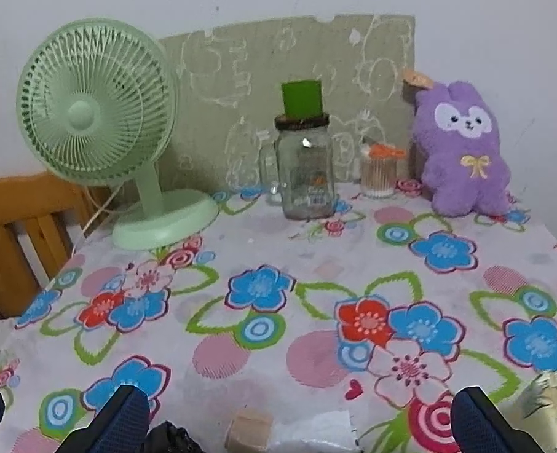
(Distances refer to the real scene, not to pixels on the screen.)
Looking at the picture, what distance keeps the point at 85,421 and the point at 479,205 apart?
537mm

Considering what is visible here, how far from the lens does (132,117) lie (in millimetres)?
401

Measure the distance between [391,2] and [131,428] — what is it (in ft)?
2.029

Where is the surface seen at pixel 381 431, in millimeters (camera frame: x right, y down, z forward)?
(72, 141, 229)

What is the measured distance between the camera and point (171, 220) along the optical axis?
0.537 m

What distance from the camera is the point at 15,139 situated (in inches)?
24.91

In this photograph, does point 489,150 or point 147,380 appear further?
point 489,150

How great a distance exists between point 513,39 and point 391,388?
59.0 centimetres

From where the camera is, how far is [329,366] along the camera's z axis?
0.954 ft

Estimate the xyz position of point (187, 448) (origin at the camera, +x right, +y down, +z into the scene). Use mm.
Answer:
(-58, 132, 197)

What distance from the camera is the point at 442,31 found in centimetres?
51.0

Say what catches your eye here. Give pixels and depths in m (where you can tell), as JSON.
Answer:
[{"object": "small jar", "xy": [379, 170], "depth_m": 0.546}, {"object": "green fan", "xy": [99, 133], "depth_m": 0.398}, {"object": "purple plush rabbit", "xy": [462, 152], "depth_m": 0.475}, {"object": "beige block", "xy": [296, 434], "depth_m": 0.216}, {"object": "glass jar", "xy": [302, 170]}]

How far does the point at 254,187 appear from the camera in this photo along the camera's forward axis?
0.660 meters

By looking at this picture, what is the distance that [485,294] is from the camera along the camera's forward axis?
33.8cm

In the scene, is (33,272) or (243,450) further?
(33,272)

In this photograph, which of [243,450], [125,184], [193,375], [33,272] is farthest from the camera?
[33,272]

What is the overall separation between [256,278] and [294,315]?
78mm

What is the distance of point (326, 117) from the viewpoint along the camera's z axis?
1.562ft
